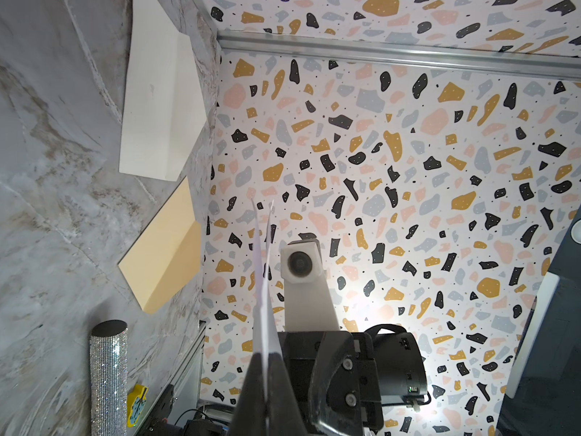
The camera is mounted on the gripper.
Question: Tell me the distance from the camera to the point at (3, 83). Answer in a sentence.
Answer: The point at (3, 83) appears at a camera distance of 160 millimeters.

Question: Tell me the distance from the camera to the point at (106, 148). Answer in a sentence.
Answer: The point at (106, 148) appears at a camera distance of 259 millimeters.

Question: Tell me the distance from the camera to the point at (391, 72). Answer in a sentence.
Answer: The point at (391, 72) appears at a camera distance of 622 millimeters.

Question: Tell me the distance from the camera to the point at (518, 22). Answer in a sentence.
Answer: The point at (518, 22) appears at a camera distance of 495 millimeters.

